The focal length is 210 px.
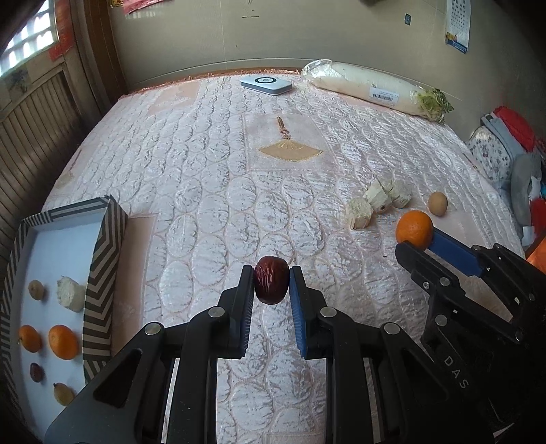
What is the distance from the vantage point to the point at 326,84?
0.336 meters

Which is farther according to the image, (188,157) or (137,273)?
(188,157)

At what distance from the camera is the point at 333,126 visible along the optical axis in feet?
0.908

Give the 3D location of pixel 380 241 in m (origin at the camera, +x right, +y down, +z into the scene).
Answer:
(0.103, 0.016, 0.177)

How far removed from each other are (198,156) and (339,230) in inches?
7.12

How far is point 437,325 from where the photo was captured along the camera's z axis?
0.063 meters

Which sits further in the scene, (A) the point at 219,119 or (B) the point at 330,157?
(A) the point at 219,119

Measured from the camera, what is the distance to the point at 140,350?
52mm

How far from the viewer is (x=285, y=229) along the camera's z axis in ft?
0.603

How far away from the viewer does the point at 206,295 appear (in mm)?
151

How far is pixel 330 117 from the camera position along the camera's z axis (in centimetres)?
29.2

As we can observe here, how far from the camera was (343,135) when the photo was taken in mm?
265

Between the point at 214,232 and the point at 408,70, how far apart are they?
0.944 meters

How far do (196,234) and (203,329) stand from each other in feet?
0.402

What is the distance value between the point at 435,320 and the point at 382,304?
82 mm

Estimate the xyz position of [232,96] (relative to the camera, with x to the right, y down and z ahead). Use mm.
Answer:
(-69, -232, 332)

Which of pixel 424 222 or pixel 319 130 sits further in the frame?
pixel 319 130

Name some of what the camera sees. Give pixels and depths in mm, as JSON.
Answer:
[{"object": "striped cardboard box", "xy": [102, 260], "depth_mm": 134}, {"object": "wrinkly dark-red date", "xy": [271, 279], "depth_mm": 113}]
